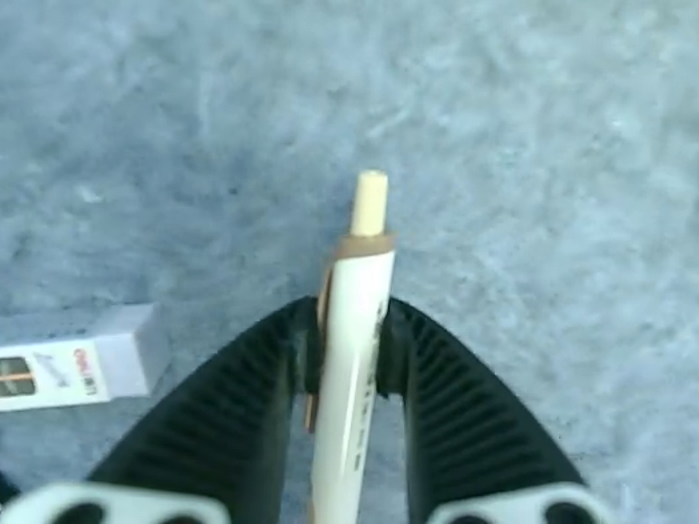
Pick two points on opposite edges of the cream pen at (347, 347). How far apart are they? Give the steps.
Actual span ≈ 1.1 cm
Endpoints: (324, 344), (377, 351)
Span in the image = √((377 - 324)² + (351 - 344)²) = 53 px
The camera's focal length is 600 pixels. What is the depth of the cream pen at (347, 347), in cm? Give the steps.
Distance = focal length × actual span / span in the image = 600 × 1.1 / 53 = 12.5 cm
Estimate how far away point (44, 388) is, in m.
0.129
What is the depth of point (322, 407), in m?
0.122
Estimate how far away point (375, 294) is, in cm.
11.6
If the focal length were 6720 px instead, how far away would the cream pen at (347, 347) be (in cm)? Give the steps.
Distance = focal length × actual span / span in the image = 6720 × 1.1 / 53 = 139.5 cm
